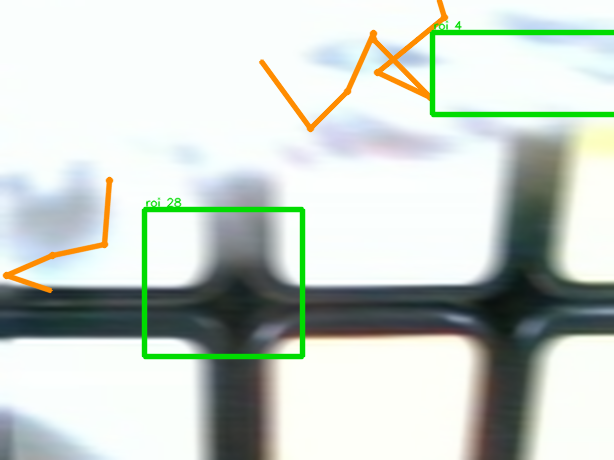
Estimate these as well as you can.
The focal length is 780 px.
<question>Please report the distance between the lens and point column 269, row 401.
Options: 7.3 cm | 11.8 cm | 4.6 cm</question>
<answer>7.3 cm</answer>
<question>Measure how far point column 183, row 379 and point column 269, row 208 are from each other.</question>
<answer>1.9 cm.</answer>
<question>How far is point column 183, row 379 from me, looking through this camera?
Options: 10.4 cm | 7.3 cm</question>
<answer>7.3 cm</answer>
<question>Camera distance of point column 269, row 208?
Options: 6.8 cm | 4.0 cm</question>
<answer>6.8 cm</answer>
